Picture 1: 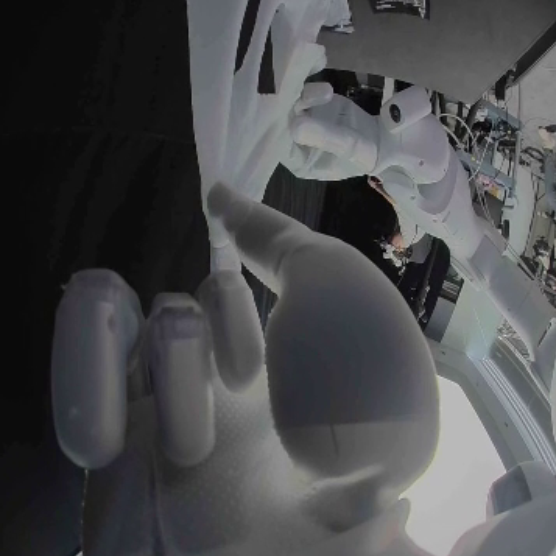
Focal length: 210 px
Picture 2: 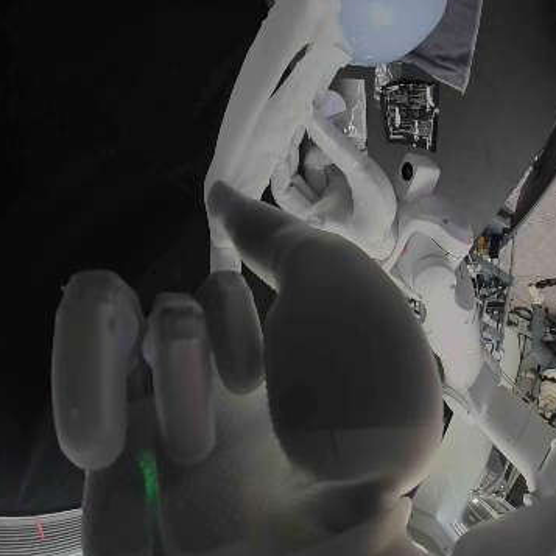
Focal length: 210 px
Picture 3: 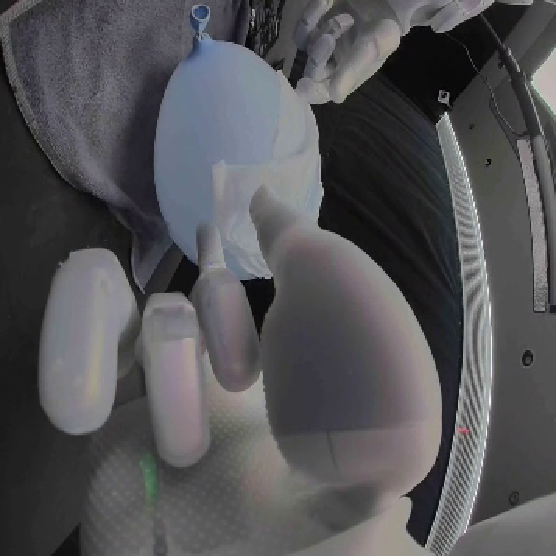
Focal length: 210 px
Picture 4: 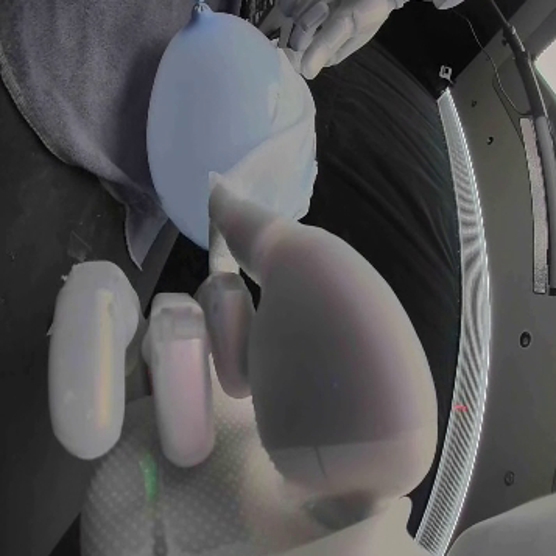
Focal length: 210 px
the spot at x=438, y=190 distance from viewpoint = 52 inches.
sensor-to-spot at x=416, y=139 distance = 53 inches.
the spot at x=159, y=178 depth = 6 inches.
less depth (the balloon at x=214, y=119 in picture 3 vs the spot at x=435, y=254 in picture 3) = The balloon at x=214, y=119 in picture 3.
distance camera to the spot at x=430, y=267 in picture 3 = 47 inches.
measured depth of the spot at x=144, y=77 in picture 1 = 14 inches.
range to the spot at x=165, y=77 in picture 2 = 15 inches.
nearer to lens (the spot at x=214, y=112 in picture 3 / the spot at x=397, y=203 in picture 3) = The spot at x=214, y=112 in picture 3.
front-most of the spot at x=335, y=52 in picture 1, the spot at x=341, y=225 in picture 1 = The spot at x=335, y=52 in picture 1.
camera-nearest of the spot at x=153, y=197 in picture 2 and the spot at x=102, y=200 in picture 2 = The spot at x=102, y=200 in picture 2.
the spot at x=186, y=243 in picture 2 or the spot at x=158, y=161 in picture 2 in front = The spot at x=158, y=161 in picture 2.
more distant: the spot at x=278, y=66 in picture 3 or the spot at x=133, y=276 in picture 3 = The spot at x=278, y=66 in picture 3.
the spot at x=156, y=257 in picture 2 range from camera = 23 inches.
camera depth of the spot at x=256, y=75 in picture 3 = 5 inches.
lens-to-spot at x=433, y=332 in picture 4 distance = 43 inches.
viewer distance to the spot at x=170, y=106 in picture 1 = 18 inches.
